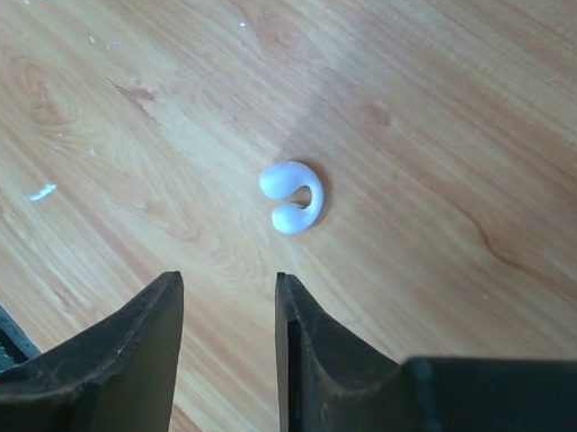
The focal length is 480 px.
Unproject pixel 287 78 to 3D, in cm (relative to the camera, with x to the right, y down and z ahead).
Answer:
(-0.1, -5.2, 18.3)

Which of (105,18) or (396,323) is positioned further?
(105,18)

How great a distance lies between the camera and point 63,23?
0.742 ft

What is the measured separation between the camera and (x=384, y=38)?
0.541 feet

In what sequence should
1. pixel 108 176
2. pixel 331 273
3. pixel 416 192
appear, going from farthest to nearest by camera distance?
1. pixel 108 176
2. pixel 331 273
3. pixel 416 192

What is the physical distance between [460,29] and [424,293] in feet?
0.29

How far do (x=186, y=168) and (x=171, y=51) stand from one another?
0.165 ft

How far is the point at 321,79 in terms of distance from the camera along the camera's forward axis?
0.584 ft

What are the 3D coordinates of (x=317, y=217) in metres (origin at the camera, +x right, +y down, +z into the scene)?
(0.011, 0.001, 0.193)

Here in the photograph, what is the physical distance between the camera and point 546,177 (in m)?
0.15

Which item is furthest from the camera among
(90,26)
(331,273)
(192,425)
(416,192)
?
(192,425)

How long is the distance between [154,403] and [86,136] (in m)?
0.17

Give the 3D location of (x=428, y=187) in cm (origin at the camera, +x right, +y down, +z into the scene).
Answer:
(4.8, -1.0, 17.2)

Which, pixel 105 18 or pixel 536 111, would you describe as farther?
pixel 105 18

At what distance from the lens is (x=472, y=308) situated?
0.577 ft

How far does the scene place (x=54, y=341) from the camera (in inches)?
11.87

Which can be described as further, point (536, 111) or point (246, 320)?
point (246, 320)

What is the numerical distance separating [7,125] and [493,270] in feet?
0.85

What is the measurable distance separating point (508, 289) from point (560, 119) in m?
0.06

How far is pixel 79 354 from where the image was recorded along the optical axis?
8.0 centimetres

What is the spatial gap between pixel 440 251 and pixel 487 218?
0.064ft

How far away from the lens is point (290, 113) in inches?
7.36

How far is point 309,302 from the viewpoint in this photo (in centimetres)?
11.4
